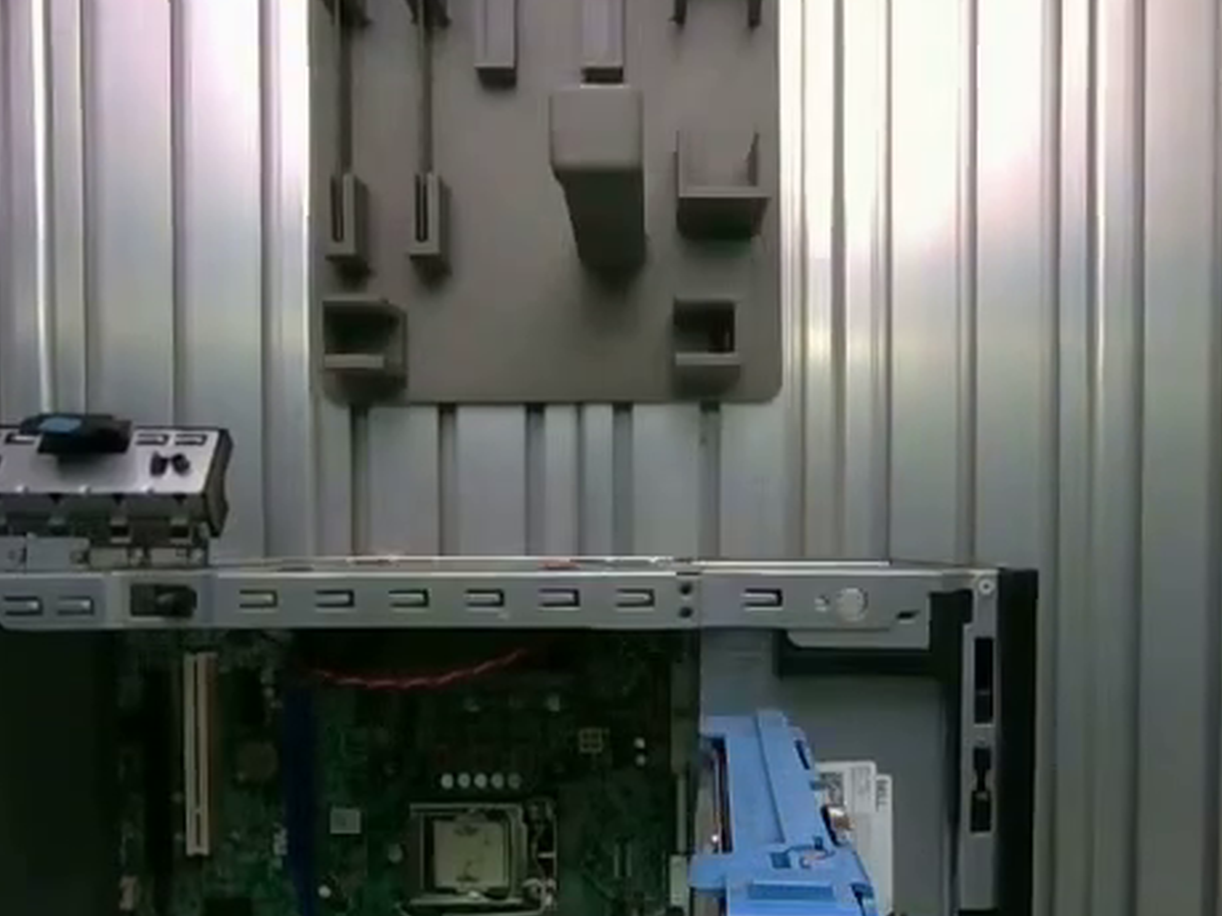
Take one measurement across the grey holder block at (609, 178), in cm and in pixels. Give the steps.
True size: about 2.8 cm
Endpoints: (558, 180), (643, 178)
Size in the image = sqrt((643 - 558)^2 + (180 - 178)^2) = 85 px
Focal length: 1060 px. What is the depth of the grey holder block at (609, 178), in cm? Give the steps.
Depth = focal length * true size / size in the image = 1060 * 2.8 / 85 = 34.9 cm
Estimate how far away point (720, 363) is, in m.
0.439
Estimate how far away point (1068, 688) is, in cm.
49.1
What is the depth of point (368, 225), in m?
0.464
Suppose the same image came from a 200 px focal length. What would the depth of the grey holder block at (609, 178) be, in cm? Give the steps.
Depth = focal length * true size / size in the image = 200 * 2.8 / 85 = 6.6 cm
